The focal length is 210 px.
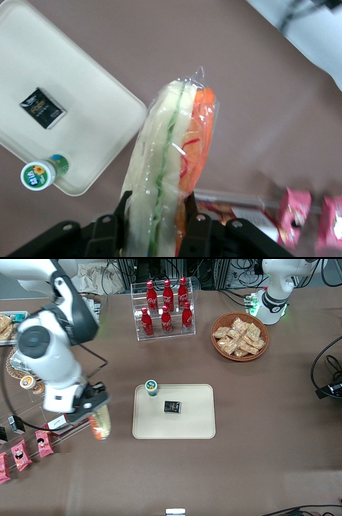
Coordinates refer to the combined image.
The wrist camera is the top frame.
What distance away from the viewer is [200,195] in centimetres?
48.8

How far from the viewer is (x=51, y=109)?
1.389ft

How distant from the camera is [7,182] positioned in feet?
1.49

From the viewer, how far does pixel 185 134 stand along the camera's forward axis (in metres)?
0.15

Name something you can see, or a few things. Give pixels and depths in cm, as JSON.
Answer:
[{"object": "sandwich", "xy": [170, 160], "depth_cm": 14.1}, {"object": "small green-lidded cup", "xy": [38, 176], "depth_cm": 37.7}, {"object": "cream tray", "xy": [91, 134], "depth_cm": 46.1}, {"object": "black packet", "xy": [43, 109], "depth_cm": 42.2}]

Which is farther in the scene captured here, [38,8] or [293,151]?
[293,151]

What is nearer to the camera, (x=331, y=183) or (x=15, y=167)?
(x=15, y=167)

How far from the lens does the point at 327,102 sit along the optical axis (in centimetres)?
50.1

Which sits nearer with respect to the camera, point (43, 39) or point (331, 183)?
point (43, 39)

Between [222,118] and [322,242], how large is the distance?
35.6 cm

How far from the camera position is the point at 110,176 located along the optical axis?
472 mm

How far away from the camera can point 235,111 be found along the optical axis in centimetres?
48.6

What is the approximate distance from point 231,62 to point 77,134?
38.7 cm

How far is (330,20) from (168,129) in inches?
22.31

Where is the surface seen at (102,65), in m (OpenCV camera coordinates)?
(-0.158, -0.140, 0.455)

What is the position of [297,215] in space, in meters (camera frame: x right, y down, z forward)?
(0.267, 0.189, 0.442)

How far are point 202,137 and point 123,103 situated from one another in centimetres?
33.8

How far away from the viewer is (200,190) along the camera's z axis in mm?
491
